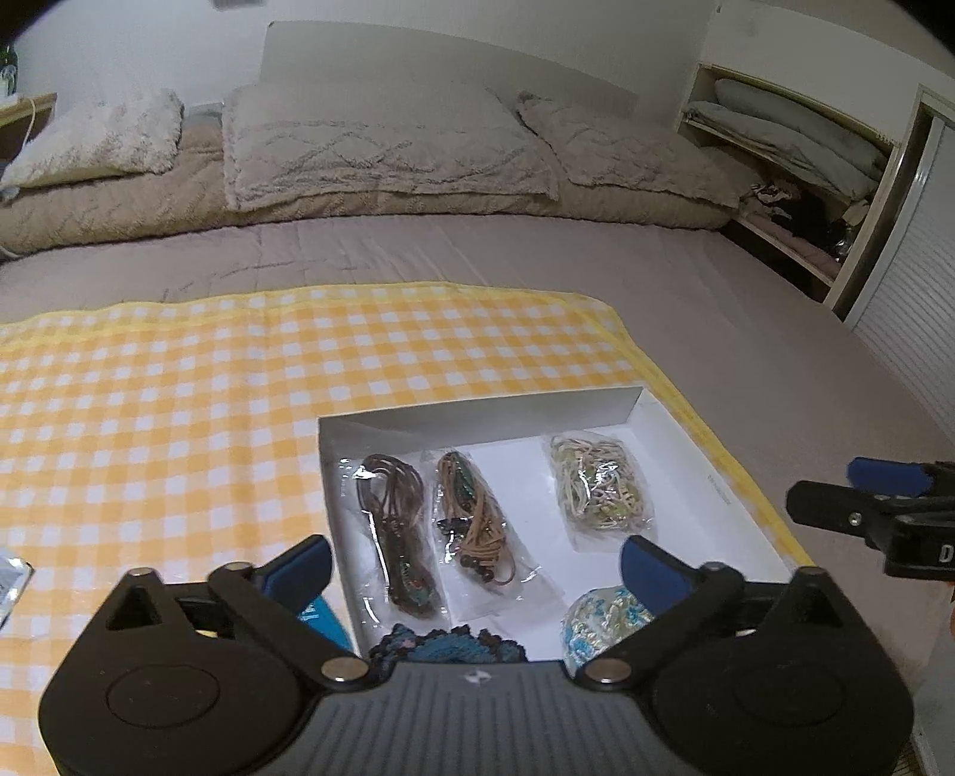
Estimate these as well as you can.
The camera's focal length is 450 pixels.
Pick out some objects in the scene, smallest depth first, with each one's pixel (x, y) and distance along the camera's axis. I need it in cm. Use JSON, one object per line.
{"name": "bag of rubber bands", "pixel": [485, 569], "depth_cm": 28.2}
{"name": "dark brown cord bundle", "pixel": [389, 489], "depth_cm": 30.7}
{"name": "brown cord bundle", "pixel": [471, 514], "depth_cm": 31.2}
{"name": "bag of rubber bands", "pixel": [601, 490], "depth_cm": 33.5}
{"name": "white cardboard box", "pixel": [699, 519], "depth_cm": 36.8}
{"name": "beige pillow", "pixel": [283, 142], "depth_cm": 61.4}
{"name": "beige pillow", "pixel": [594, 148], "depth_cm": 91.0}

